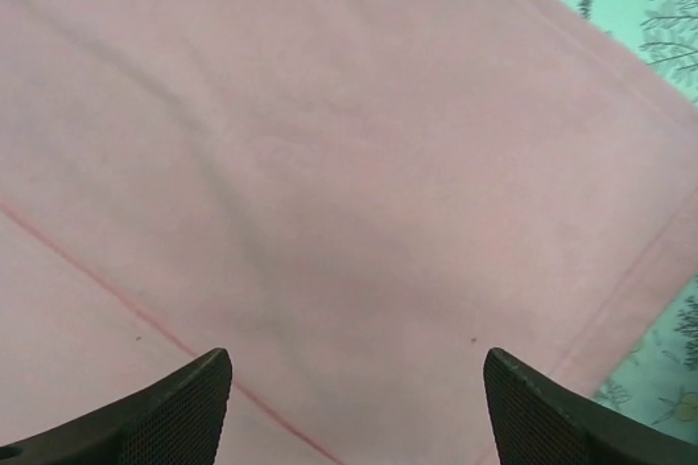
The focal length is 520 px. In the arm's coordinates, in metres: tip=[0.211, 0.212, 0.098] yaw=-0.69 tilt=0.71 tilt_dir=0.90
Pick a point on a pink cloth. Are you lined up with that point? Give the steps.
Pink cloth: at (350, 178)
Where the gripper would land, going straight down: (362, 304)
Gap right in the image ≈ -0.005 m
Gap up in the image ≈ 0.055 m
Image right, in the arm's axes = (cos(yaw), sin(yaw)) = (cos(-0.69), sin(-0.69)) = (0.771, -0.637)
Image up, in the arm's axes = (-sin(yaw), cos(yaw)) = (0.637, 0.771)
Move = gap right × image right + gap up × image up = -0.005 × (0.771, -0.637) + 0.055 × (0.637, 0.771) = (0.031, 0.046) m
Goal = tip + move = (0.211, 0.212) + (0.031, 0.046) = (0.242, 0.258) m
Distance to move = √(0.031² + 0.046²) = 0.055 m
Lined up (within 0.02 m)? 0.055 ≥ 0.02, so no
